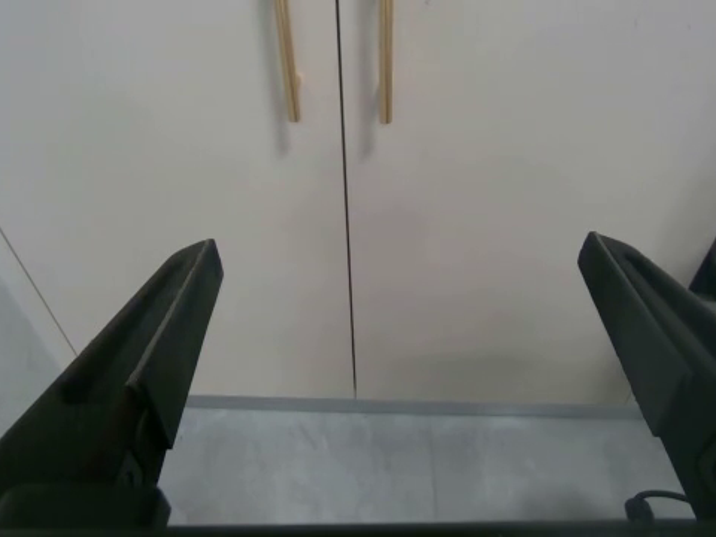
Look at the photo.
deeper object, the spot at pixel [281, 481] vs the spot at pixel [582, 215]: The spot at pixel [281, 481]
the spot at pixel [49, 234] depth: 508 millimeters
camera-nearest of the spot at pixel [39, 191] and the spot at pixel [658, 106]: The spot at pixel [658, 106]
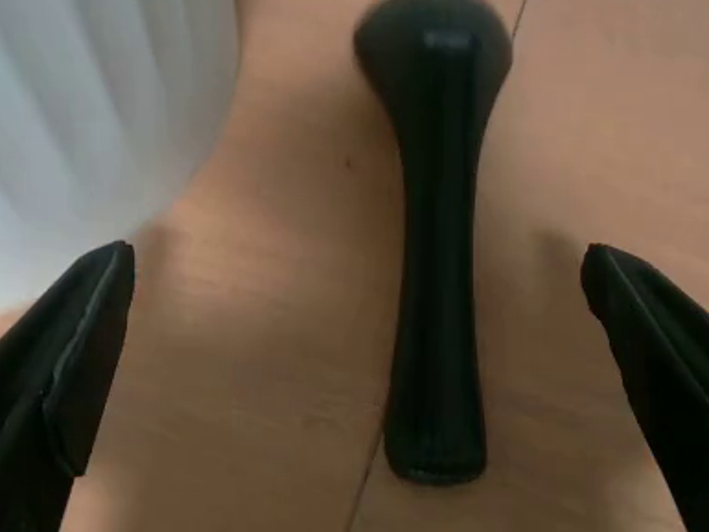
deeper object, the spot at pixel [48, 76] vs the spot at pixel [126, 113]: The spot at pixel [126, 113]
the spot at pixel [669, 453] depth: 97 millimeters
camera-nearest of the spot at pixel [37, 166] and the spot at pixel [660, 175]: The spot at pixel [37, 166]
